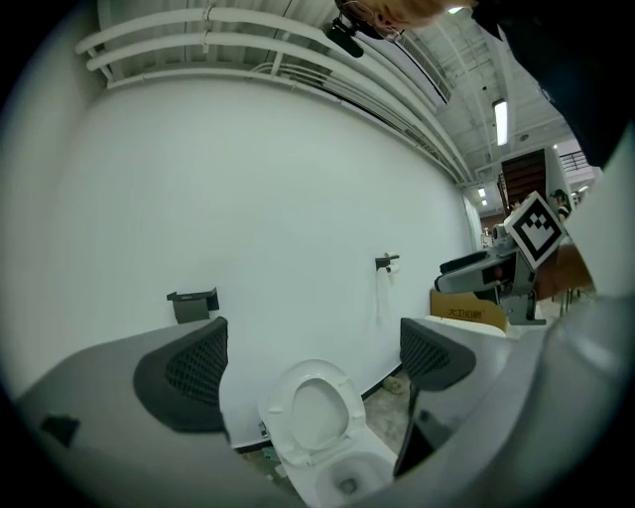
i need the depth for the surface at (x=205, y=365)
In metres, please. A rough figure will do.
0.07 m

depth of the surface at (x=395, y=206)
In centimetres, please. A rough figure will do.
121 cm

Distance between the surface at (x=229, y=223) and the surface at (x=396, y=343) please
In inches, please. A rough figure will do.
58 in

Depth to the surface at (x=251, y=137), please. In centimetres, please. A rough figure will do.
68 cm

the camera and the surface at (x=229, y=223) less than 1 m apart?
Yes

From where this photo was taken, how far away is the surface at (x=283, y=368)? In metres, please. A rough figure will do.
0.64 m

